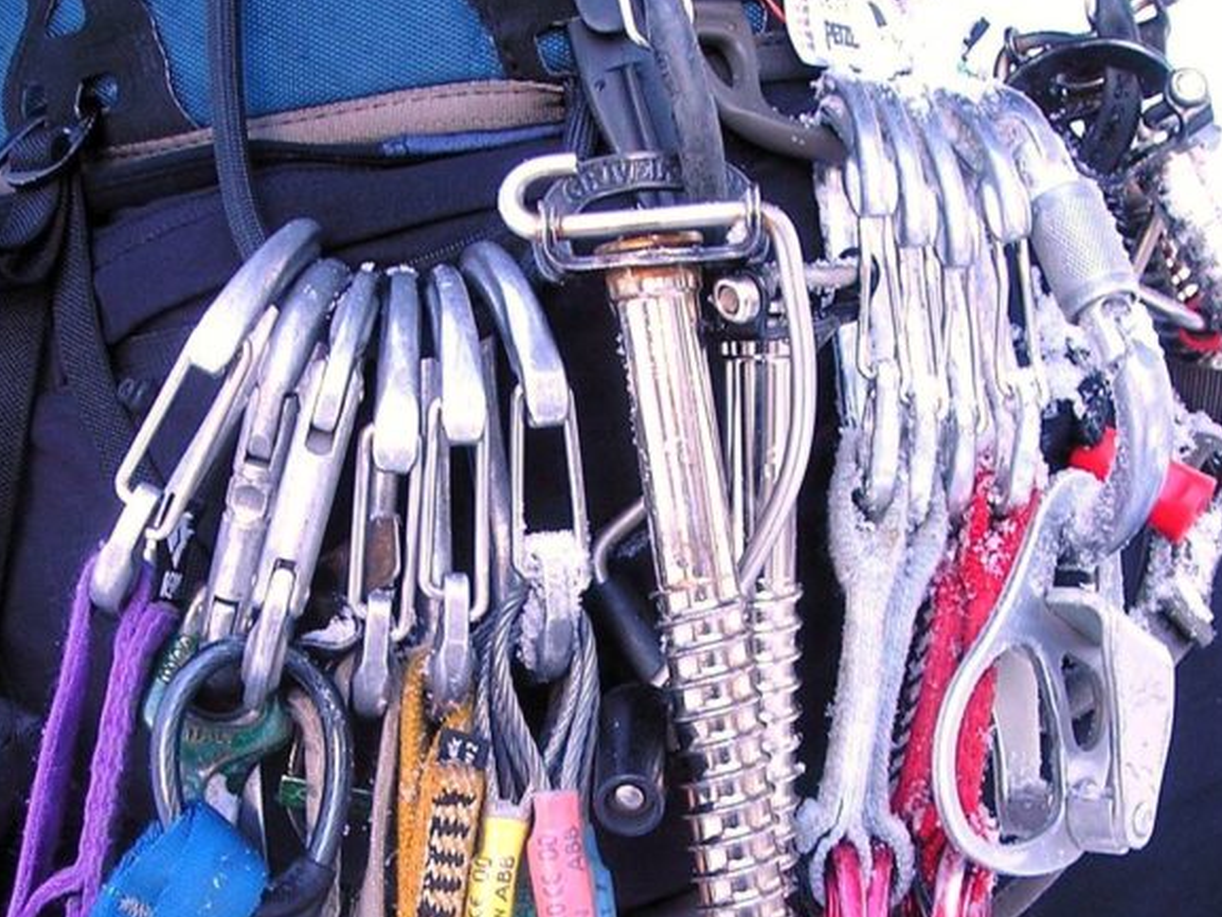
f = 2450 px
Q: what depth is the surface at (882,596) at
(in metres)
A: Depth: 0.555 metres.
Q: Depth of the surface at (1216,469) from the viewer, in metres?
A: It's 0.586 metres away.
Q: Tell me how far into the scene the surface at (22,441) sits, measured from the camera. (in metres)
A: 0.553 metres, roughly.
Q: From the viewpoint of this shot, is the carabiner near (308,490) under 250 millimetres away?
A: No.
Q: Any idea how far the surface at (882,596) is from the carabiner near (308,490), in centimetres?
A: approx 13.2 centimetres
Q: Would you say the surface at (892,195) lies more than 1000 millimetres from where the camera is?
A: No.
